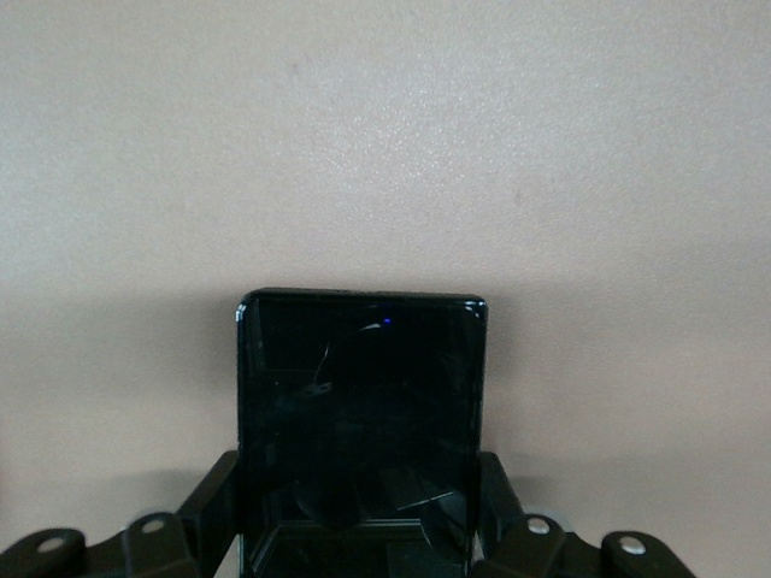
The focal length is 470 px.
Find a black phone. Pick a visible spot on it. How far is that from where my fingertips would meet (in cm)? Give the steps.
Where the fingertips would meet: pixel (359, 470), depth ≈ 16.4 cm
Black phone: pixel (359, 384), depth ≈ 13.2 cm
Forward = object depth − fingertip depth = 13.2 − 16.4 = -3.2 cm
Right of the fingertips ≈ 0.2 cm
Down from the fingertips ≈ -3.7 cm
Distance = √(forward² + right² + down²) = √((-3.2)² + 0.2² + (-3.7)²) = 4.9 cm
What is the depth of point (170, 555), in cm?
9.6
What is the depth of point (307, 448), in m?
0.134
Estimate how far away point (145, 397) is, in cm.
14.3
